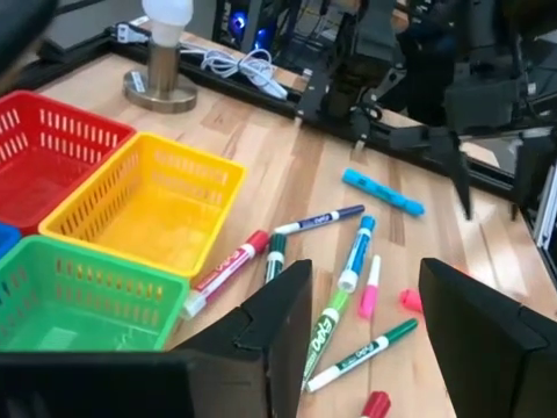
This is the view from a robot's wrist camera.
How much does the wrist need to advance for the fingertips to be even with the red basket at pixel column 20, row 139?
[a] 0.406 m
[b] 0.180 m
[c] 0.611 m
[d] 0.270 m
d
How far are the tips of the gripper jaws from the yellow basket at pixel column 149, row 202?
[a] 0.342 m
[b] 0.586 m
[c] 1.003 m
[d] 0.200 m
a
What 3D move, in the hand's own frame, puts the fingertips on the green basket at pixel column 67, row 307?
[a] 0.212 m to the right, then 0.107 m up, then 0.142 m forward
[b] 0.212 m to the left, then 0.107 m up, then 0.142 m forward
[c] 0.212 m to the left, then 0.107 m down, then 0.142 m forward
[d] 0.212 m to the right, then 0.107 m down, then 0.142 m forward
c
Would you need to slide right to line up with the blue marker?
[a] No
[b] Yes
b
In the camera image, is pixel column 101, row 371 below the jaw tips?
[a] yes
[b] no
a
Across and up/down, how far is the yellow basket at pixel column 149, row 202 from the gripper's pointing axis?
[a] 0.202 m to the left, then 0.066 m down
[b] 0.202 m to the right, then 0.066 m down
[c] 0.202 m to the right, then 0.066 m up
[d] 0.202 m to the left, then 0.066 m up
a
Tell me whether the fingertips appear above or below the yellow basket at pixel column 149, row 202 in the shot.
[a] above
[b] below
b
